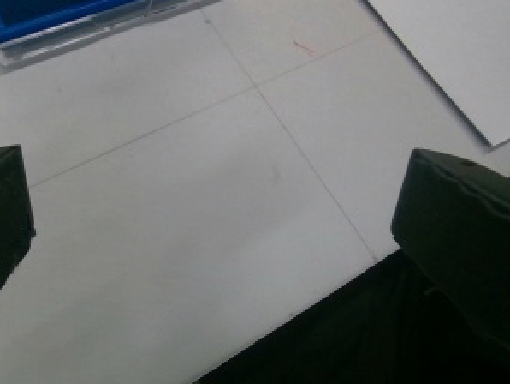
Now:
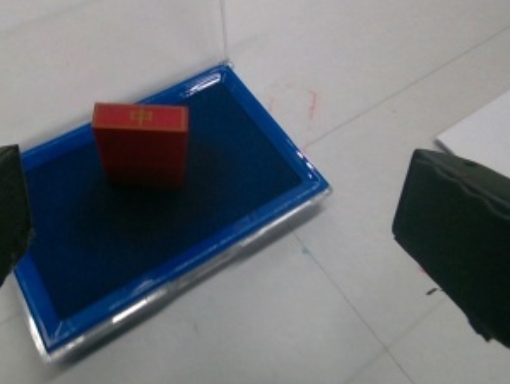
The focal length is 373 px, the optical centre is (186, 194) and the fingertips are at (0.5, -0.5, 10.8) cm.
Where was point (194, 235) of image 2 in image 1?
out of view
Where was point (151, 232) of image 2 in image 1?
out of view
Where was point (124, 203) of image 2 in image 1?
out of view
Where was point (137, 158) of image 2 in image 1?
out of view
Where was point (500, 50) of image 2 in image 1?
out of view
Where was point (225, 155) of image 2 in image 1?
out of view
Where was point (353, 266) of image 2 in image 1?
[243, 35]
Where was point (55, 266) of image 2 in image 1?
out of view
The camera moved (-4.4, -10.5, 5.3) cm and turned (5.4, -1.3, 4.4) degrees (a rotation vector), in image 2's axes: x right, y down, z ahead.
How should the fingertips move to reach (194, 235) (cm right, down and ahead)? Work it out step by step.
Same point in image 1: out of view, so can't triangulate
Depth ~ 15.4 cm
Right of the camera = (x - centre x) * depth / focal length = (194 - 186) * 15.4 / 373 = 0.3 cm
Down from the camera = (y - centre y) * depth / focal length = (235 - 194) * 15.4 / 373 = 1.7 cm
From the fingertips = (right, down, depth) - fingertips = (0.3, 1.7, 15.4) - (0.5, -0.5, 10.8) = (-0.2, 2.2, 4.6) cm
Between the fingers? no
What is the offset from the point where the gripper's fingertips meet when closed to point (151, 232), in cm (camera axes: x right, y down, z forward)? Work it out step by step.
Same point in image 1: out of view, so can't triangulate
Depth ~ 15.4 cm
Right of the camera = (x - centre x) * depth / focal length = (151 - 186) * 15.4 / 373 = -1.4 cm
Down from the camera = (y - centre y) * depth / focal length = (232 - 194) * 15.4 / 373 = 1.6 cm
From the fingertips = (right, down, depth) - fingertips = (-1.4, 1.6, 15.4) - (0.5, -0.5, 10.8) = (-1.9, 2.1, 4.6) cm
Between the fingers? no
